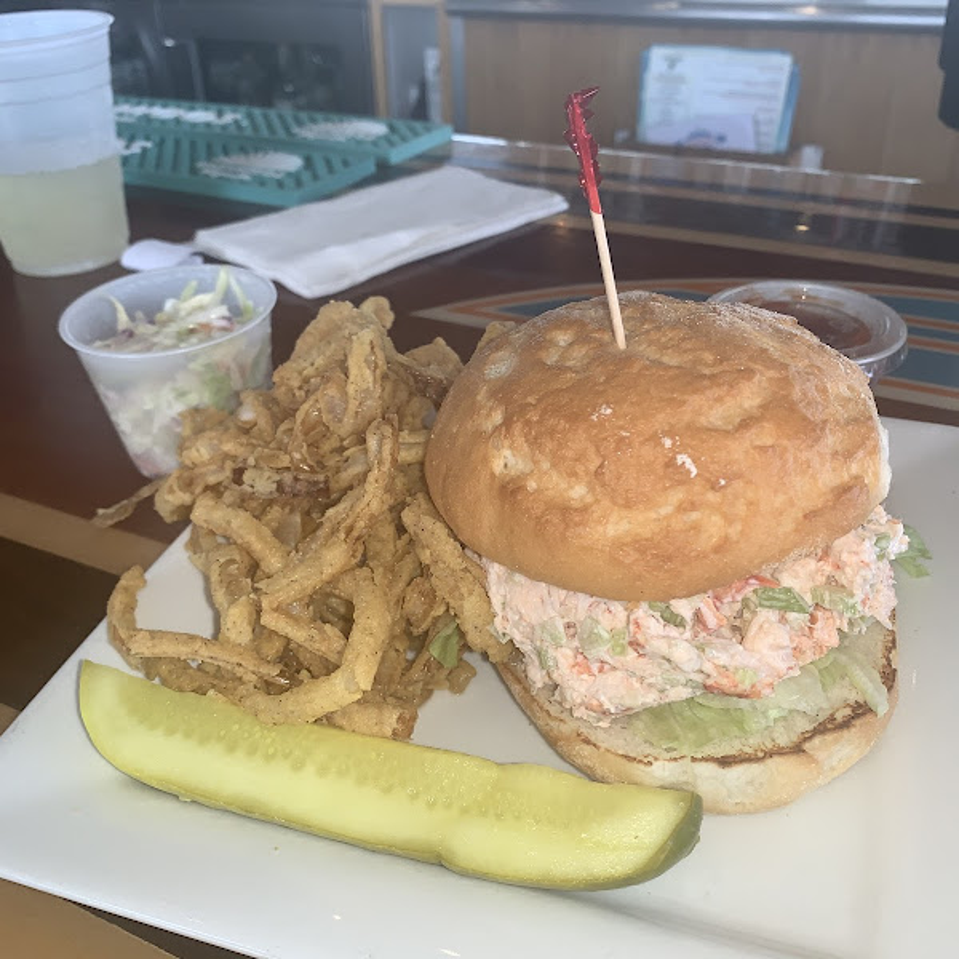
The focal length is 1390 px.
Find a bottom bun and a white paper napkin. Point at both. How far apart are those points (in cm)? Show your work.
Bottom bun: at (724, 763), depth ≈ 31.9 cm
White paper napkin: at (376, 227), depth ≈ 61.3 cm
Gap in the image plane ≈ 20.3 cm
Depth gap = 61.3 - 31.9 = 29.4 cm
Total distance = √(gap in the image plane² + depth gap²) = √(20.3² + 29.4²) = 35.7 cm
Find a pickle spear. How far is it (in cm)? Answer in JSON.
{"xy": [387, 791], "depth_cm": 32.1}
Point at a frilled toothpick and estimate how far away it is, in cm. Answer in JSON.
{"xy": [592, 192], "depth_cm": 31.4}
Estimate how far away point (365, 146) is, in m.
0.728
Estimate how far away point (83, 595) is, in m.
0.391
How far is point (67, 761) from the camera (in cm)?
33.8
